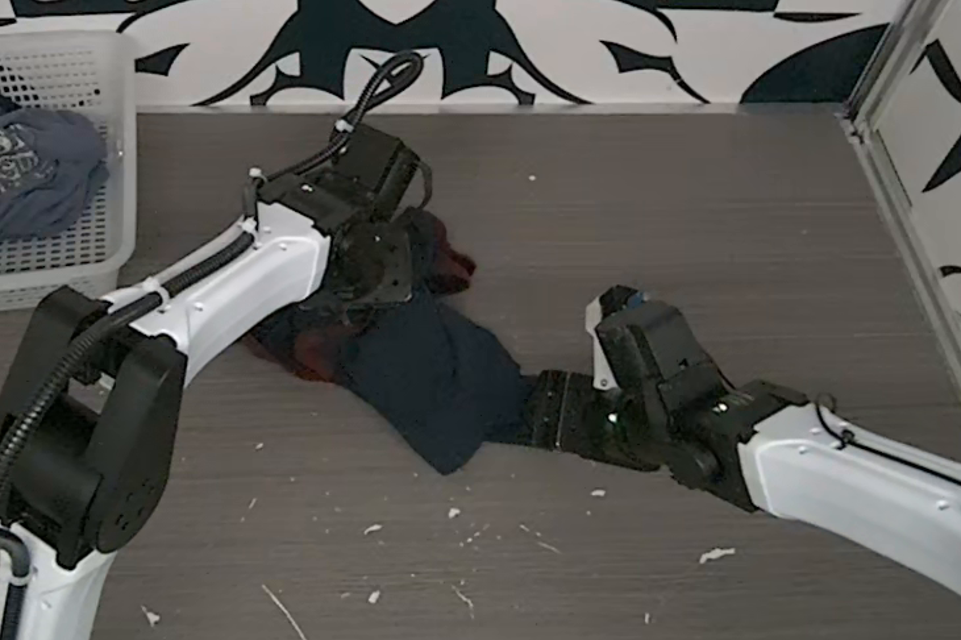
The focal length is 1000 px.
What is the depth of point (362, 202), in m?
0.78
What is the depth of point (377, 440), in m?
0.95
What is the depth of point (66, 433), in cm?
55.2
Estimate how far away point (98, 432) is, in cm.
53.9
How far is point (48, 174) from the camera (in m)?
1.10
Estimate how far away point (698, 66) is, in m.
1.24
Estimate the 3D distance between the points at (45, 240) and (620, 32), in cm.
71.2
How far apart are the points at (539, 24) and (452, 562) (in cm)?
62.8
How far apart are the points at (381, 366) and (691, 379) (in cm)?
32.4
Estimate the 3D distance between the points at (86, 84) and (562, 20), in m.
0.58
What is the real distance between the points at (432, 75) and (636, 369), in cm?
59.2
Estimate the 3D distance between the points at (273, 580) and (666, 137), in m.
0.74
